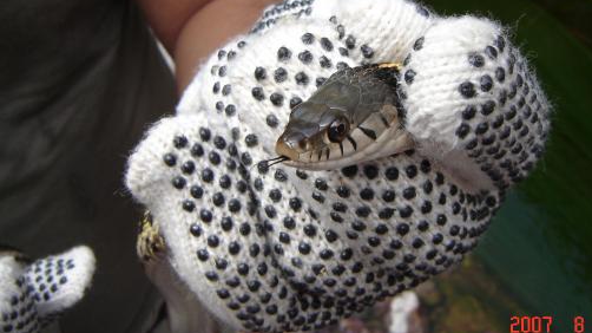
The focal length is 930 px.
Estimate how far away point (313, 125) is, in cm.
24.8
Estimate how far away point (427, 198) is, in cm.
26.0
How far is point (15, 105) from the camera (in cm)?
30.9
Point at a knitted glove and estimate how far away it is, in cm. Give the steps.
Pixel: (346, 209)
Edges: (169, 241), (530, 71)
Size in pixels = sqrt((530 - 169)**2 + (241 - 71)**2) = 399 px
Real size ~ 11.3 cm
Depth = focal length * real size / size in pixels = 930 * 11.3 / 399 = 26.3 cm
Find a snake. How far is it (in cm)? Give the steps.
Pixel: (347, 121)
Edges: (269, 163), (398, 92)
Size in pixels = sqrt((398 - 269)**2 + (163 - 92)**2) = 147 px
Real size ~ 4.0 cm
Depth = focal length * real size / size in pixels = 930 * 4.0 / 147 = 25.3 cm
